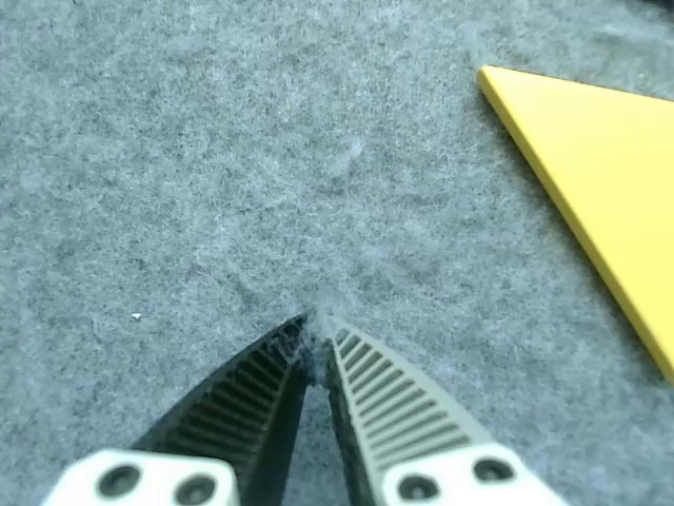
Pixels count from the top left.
**Question:** Nearer to camera: the large yellow triangle at (599, 178), or point (210, 224)?
**Answer:** large yellow triangle at (599, 178)

**Question:** Which of the two, point (561, 110) or point (317, 76), is further from the camera?
**Answer:** point (317, 76)

**Question:** In this image, is point (647, 219) over 8 centimetres away from the camera? True or false?
**Answer:** True

**Question:** What's the distance to point (355, 271) from the camera position? Report lengths in cm. Leave out the unit.
**Answer:** 13.7

**Question:** Depth to point (80, 273), please. Report lengths in cm. Leave out the unit.
**Answer:** 15.6

**Question:** What's the depth to point (347, 196)? Report lengths in cm. Leave out the unit.
**Answer:** 14.0

**Question:** Judging from the image, how far is point (317, 76) from the large yellow triangle at (599, 178)? Report lengths in cm. Leave out the unit.
**Answer:** 8.4

